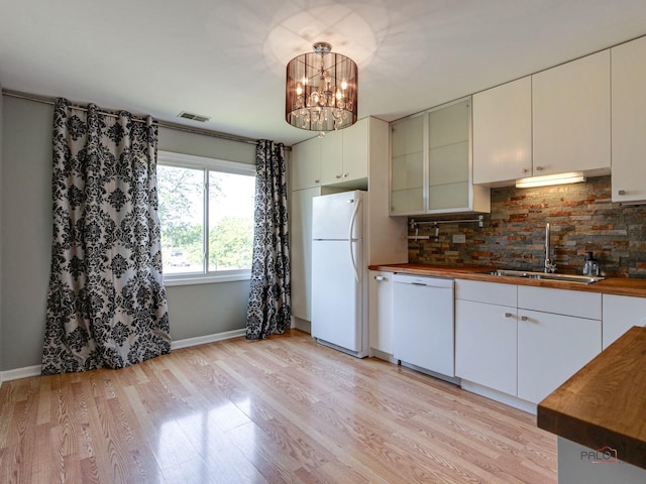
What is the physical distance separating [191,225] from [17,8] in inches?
89.7

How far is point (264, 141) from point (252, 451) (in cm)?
334

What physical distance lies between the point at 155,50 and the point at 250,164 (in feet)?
6.58

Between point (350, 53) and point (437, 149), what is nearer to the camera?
point (350, 53)

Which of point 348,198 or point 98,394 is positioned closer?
point 98,394

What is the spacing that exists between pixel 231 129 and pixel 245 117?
1.55 feet

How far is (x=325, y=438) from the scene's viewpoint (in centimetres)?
205

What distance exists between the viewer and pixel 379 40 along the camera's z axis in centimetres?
212

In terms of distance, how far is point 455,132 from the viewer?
3051 mm

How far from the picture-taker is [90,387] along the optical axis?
276 cm

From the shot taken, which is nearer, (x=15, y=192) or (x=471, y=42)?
(x=471, y=42)

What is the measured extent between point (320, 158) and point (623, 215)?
2770 mm

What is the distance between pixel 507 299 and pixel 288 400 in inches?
66.6

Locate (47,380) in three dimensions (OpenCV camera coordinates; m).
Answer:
(-2.26, 1.14, 2.88)

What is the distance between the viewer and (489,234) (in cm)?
313

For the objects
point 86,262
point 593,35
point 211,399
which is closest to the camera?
point 593,35

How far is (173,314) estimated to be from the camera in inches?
147

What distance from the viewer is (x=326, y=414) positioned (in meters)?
2.32

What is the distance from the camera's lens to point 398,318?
3.12 m

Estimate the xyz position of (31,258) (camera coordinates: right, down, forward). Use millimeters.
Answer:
(-2477, 142, 2984)

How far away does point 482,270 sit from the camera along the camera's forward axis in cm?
294

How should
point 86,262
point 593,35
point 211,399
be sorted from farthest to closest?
point 86,262, point 211,399, point 593,35

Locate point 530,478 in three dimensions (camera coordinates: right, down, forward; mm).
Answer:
(1000, 1141, 1691)
